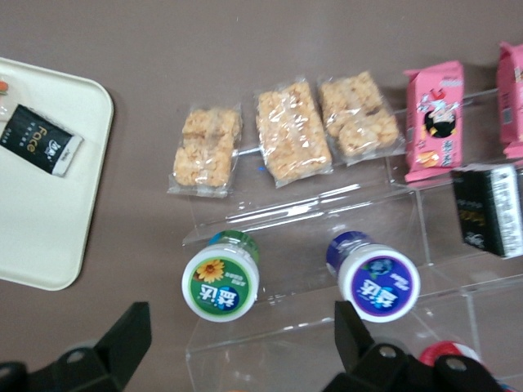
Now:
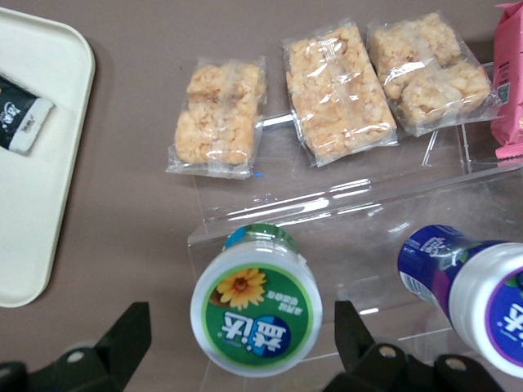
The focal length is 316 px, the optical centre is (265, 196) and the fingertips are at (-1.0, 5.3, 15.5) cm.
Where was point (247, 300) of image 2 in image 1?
[214, 277]
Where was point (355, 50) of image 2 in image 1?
[304, 101]
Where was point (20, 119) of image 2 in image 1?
[60, 152]
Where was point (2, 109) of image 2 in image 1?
[47, 145]
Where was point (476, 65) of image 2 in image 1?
[391, 114]
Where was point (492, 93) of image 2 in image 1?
[399, 136]
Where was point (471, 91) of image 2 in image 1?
[384, 134]
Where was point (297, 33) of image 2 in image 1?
[264, 86]
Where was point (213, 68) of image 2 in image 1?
[202, 113]
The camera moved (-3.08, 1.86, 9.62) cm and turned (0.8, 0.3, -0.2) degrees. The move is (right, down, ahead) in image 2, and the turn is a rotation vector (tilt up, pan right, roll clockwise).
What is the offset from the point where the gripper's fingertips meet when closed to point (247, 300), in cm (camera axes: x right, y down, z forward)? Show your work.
Match in image 1: (214, 277)
Lens distortion: small
With the camera's turn undone = (214, 277) rotated by (-0.8, -0.3, 0.2) degrees = (212, 282)
Parallax in x = 212 - 247 = -35 px
Pixels from centre = 212 - 265 = -53 px
Depth = (focal length × move right - pixels from centre × move ahead) / parallax = (316 × (-3.08) - (-53) × 9.62) / (-35) = (-973.28 - (-509.86)) / (-35) = -463.42 / (-35) = 13.2 cm
Right of the camera = (x - centre x) × depth / focal length = (247 - 265) × 13.2 / 316 = -0.8 cm
Down from the camera = (y - centre y) × depth / focal length = (300 - 196) × 13.2 / 316 = 4.3 cm
From the fingertips = (right, down, depth) - fingertips = (-0.8, 4.3, 13.2) - (-1.0, 5.3, 15.5) = (0.2, -1.0, -2.3) cm
Between the fingers? maybe
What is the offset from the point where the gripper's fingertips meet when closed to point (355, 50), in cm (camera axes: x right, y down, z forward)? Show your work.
Match in image 1: (304, 101)
Lens distortion: small
With the camera's turn undone = (304, 101) rotated by (-0.8, -0.3, 0.2) degrees = (302, 106)
Parallax in y = 106 - 50 = 56 px
Pixels from centre = 106 - 196 = -90 px
Depth = (focal length × move down - pixels from centre × move ahead) / parallax = (316 × 1.86 - (-90) × 9.62) / 56 = (587.76 - (-865.8)) / 56 = 1453.56 / 56 = 26.0 cm
Right of the camera = (x - centre x) × depth / focal length = (355 - 265) × 26.0 / 316 = 7.4 cm
Down from the camera = (y - centre y) × depth / focal length = (50 - 196) × 26.0 / 316 = -12.0 cm
From the fingertips = (right, down, depth) - fingertips = (7.4, -12.0, 26.0) - (-1.0, 5.3, 15.5) = (8.4, -17.3, 10.5) cm
Between the fingers? no
